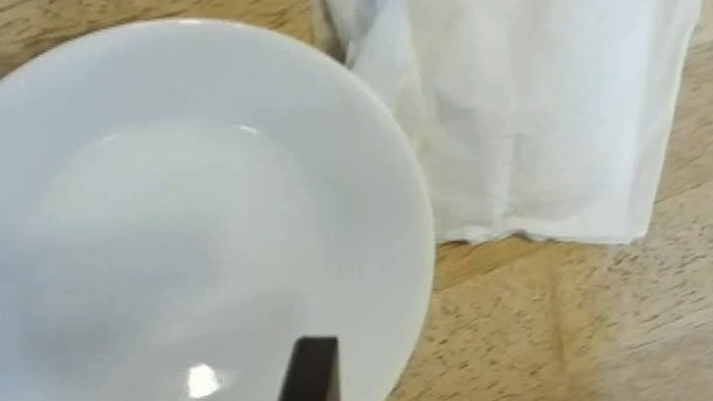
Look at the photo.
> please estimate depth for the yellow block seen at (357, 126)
yellow block not visible
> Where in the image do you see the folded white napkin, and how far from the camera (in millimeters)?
(518, 42), 319 mm
